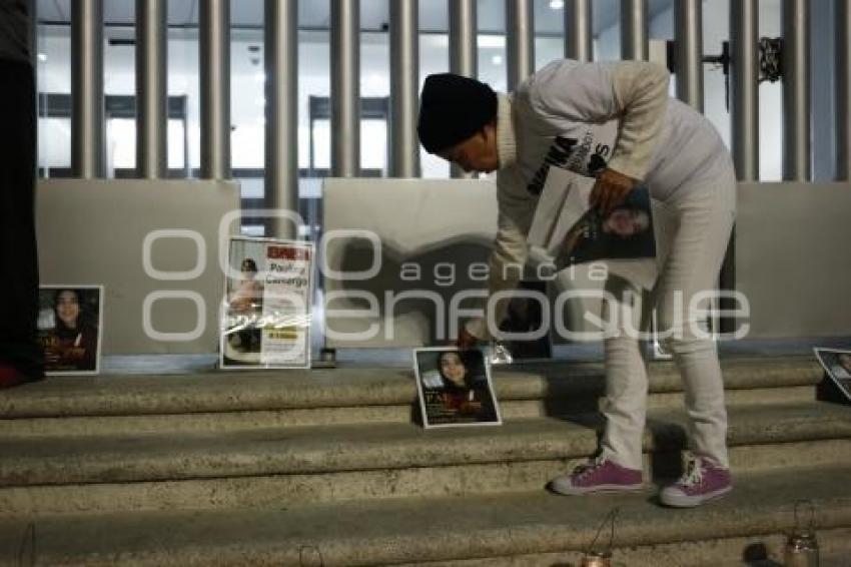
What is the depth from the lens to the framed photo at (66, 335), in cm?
264.3
